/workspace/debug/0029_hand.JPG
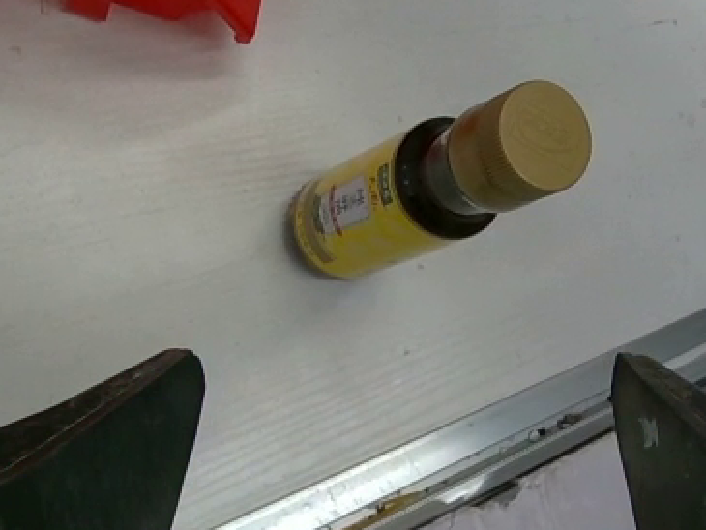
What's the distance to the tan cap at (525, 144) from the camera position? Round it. About 18 centimetres.
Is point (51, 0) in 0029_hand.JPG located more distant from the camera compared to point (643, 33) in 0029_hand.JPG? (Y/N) N.
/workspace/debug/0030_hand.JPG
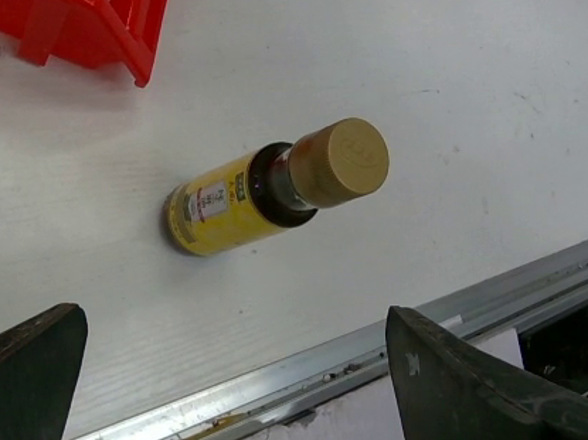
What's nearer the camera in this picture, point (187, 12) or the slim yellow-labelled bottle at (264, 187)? The slim yellow-labelled bottle at (264, 187).
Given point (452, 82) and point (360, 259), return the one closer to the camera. Point (360, 259).
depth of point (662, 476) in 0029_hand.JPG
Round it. About 11 centimetres.
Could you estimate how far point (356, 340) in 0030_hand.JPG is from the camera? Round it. About 38 centimetres.
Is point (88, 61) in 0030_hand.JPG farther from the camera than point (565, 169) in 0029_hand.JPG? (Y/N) Y.
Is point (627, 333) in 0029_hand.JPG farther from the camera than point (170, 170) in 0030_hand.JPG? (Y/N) Y.
